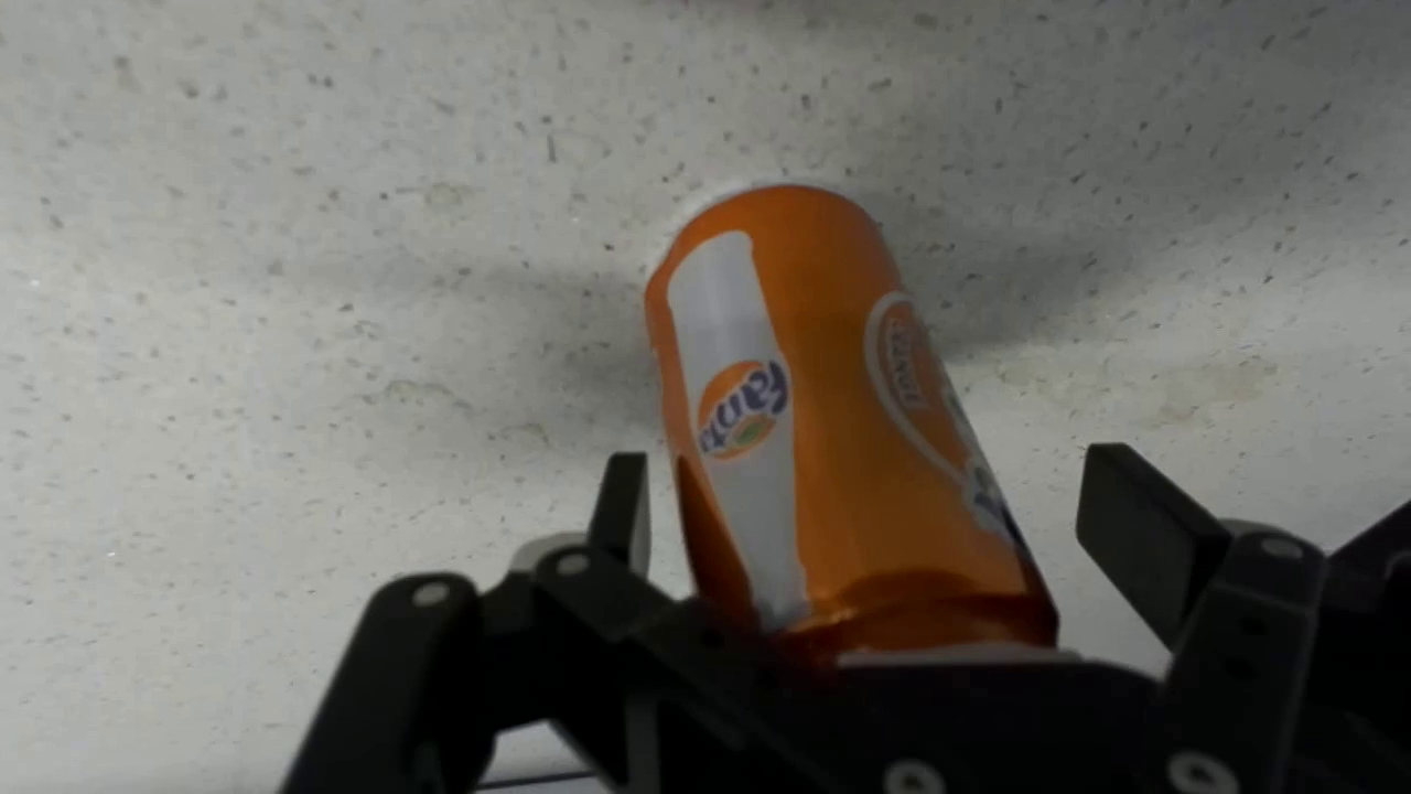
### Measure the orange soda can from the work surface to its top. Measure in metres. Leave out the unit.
0.097

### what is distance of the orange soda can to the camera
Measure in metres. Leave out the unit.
0.128

